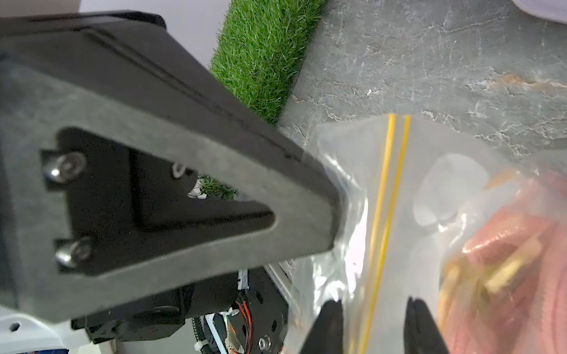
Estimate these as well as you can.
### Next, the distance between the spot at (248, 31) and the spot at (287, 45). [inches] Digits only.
2.6

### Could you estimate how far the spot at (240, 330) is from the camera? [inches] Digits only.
17.5

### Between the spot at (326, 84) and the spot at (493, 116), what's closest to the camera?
spot at (493, 116)

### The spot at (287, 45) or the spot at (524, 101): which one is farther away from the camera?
spot at (287, 45)

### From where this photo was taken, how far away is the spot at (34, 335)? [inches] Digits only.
14.8

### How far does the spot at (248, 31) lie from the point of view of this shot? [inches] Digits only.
17.1

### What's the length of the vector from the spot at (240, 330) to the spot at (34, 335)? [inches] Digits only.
6.7

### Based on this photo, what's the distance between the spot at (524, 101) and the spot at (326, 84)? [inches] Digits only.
8.0

